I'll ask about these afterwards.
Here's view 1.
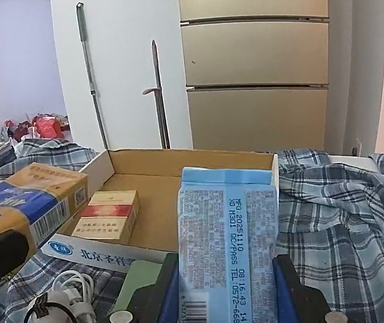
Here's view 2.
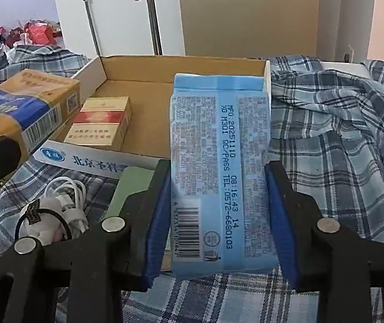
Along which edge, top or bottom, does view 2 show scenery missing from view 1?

bottom

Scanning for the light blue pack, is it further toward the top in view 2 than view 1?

yes

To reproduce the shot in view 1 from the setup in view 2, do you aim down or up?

up

